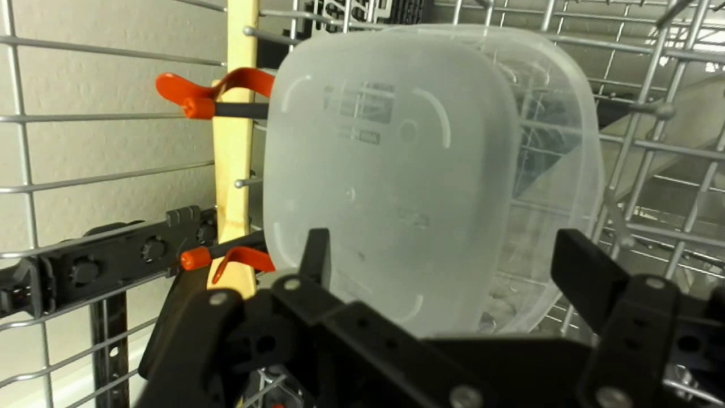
Which is the closer of the two, the spot at pixel column 140, row 318 or the spot at pixel column 70, row 369?
A) the spot at pixel column 70, row 369
B) the spot at pixel column 140, row 318
B)
Is it the spot at pixel column 433, row 327 or the wooden utensil at column 229, row 170 that's farther from the camera?
A) the spot at pixel column 433, row 327
B) the wooden utensil at column 229, row 170
B)
Give the depth of the spot at pixel column 128, row 301 relative to the camera.
A) 196 mm
B) 343 mm
C) 602 mm
B)
So how far away from us is the spot at pixel column 161, row 236 in this picture?
A) 337 mm
B) 194 mm
A)
What is the Euclidean distance between the wooden utensil at column 229, row 170 and the spot at pixel column 128, row 301?
A) 33 mm
B) 54 mm
C) 137 mm
D) 86 mm
C)
Could you estimate how far the spot at pixel column 308, row 126 is from the camera?
A) 109 mm
B) 200 mm
C) 365 mm
B)
How far off is the spot at pixel column 70, row 369 from the spot at pixel column 140, row 318?
A) 35 mm
B) 70 mm
C) 18 mm
D) 139 mm
D)
